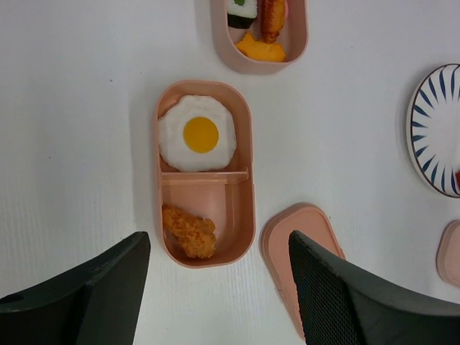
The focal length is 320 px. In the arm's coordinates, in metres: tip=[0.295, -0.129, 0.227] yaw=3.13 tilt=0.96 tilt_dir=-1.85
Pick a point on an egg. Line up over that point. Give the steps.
Egg: pixel (196, 127)
Where the gripper would land: (151, 222)
Offset right in the image: about 0.046 m
Offset up in the image: about 0.103 m
Image right, in the arm's axes = (cos(yaw), sin(yaw)) = (cos(3.13), sin(3.13)) = (-1.000, 0.012)
Image up, in the arm's axes = (-sin(yaw), cos(yaw)) = (-0.012, -1.000)
Move = offset right * image right + offset up * image up = 0.046 * (-1.000, 0.012) + 0.103 * (-0.012, -1.000) = (-0.047, -0.102) m
Target = tip + move = (0.295, -0.129) + (-0.047, -0.102) = (0.248, -0.231) m
Length of the move = sqrt((-0.047)^2 + (-0.102)^2) = 0.112 m
Lined up already (within 0.02 m)? 0.112 >= 0.02, so no
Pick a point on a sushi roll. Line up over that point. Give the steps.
Sushi roll: pixel (241, 11)
Where the gripper would land: (151, 222)
Offset right in the image: about 0.091 m
Offset up in the image: about 0.231 m
Image right, in the arm's axes = (cos(yaw), sin(yaw)) = (cos(3.13), sin(3.13)) = (-1.000, 0.012)
Image up, in the arm's axes = (-sin(yaw), cos(yaw)) = (-0.012, -1.000)
Move = offset right * image right + offset up * image up = 0.091 * (-1.000, 0.012) + 0.231 * (-0.012, -1.000) = (-0.094, -0.230) m
Target = tip + move = (0.295, -0.129) + (-0.094, -0.230) = (0.201, -0.359) m
Length of the move = sqrt((-0.094)^2 + (-0.230)^2) = 0.248 m
Lined up already (within 0.02 m)? 0.248 >= 0.02, so no
